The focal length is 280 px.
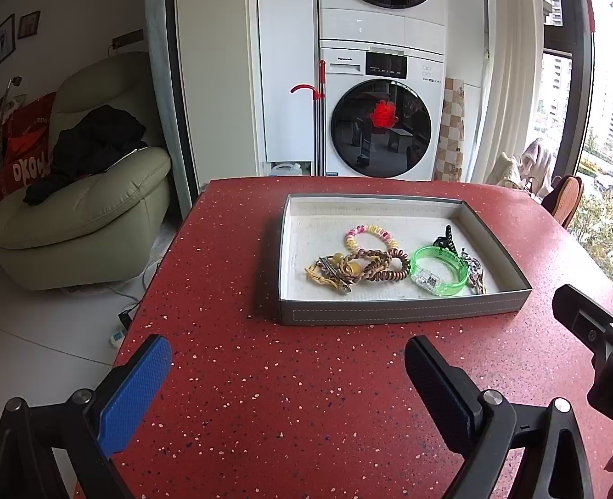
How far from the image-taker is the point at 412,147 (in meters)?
1.268

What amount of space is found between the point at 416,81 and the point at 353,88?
12.07 inches

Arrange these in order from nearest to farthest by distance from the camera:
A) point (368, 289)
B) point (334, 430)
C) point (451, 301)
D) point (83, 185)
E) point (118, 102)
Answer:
1. point (334, 430)
2. point (451, 301)
3. point (368, 289)
4. point (83, 185)
5. point (118, 102)

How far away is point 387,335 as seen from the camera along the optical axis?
0.839 feet

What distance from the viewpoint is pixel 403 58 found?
3.284ft

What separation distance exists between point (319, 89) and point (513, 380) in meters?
1.069

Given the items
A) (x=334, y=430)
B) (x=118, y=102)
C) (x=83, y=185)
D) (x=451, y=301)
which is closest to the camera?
(x=334, y=430)

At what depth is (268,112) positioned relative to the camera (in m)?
1.205

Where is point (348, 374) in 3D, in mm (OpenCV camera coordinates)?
(37, 106, 224)

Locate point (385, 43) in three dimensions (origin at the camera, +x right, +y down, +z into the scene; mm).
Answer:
(358, -895, 965)

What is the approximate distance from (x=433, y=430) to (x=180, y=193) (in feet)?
3.931

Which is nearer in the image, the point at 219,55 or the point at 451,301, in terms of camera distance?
the point at 451,301

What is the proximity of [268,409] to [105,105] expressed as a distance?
142.6 centimetres

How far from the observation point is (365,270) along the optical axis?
0.313 metres

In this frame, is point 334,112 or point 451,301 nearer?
point 451,301

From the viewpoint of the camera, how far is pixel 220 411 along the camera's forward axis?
19.4 centimetres

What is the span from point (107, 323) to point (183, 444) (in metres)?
1.000

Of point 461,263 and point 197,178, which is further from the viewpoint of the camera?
point 197,178

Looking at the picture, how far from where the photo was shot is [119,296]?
998mm

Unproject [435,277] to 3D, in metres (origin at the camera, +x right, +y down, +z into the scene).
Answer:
(0.144, 0.030, 0.291)

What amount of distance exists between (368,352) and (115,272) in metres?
0.993

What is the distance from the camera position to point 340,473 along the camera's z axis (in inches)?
6.11

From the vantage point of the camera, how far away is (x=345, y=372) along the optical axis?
226 millimetres
